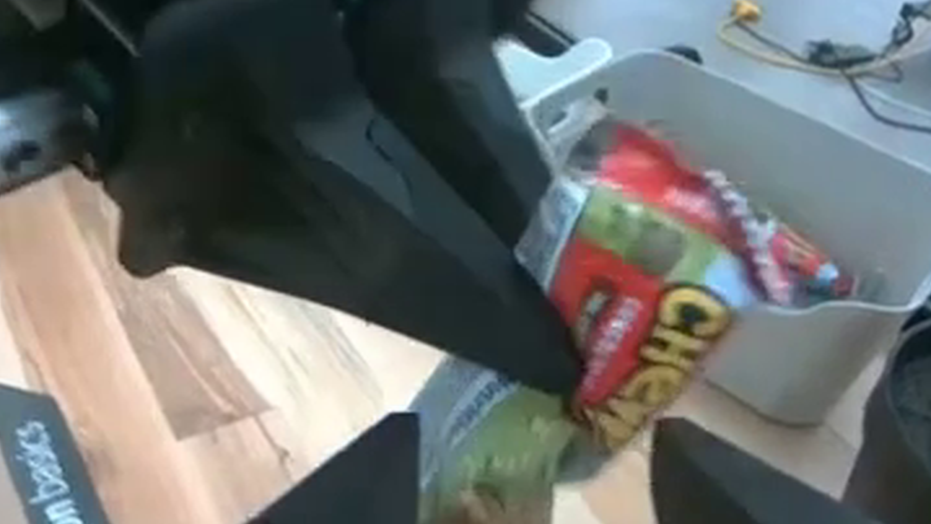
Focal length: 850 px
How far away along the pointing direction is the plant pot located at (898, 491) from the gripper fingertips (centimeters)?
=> 12.5 cm
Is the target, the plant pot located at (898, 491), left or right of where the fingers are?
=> right
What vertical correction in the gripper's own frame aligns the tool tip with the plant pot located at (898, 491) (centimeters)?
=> down by 9.0 cm
